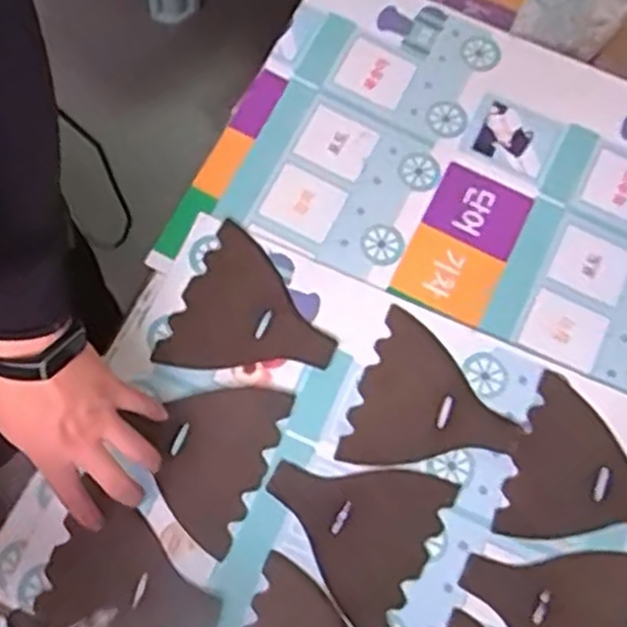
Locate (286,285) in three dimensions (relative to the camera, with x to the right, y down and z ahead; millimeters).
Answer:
(-26, -25, 682)

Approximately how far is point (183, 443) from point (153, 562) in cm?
9.5

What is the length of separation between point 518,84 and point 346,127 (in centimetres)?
18.0

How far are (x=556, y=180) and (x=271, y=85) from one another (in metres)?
0.282

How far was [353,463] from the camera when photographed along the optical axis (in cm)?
63.9

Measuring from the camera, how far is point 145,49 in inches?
63.61

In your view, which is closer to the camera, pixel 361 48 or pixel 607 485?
pixel 607 485

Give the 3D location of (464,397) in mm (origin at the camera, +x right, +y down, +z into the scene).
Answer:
(124, 71, 670)

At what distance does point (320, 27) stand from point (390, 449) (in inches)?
16.26

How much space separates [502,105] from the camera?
768 millimetres

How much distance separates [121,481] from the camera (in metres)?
0.548

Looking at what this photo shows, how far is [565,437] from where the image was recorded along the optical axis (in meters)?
0.666

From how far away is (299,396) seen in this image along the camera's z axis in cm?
64.9

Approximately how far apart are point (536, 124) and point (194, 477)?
0.459 m

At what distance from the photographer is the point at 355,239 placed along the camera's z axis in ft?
2.321

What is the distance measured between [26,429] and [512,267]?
43.8 cm

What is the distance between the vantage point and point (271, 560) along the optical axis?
2.005 ft

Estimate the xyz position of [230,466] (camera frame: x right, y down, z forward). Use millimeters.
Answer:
(-69, 124, 630)

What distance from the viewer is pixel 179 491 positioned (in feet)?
2.018
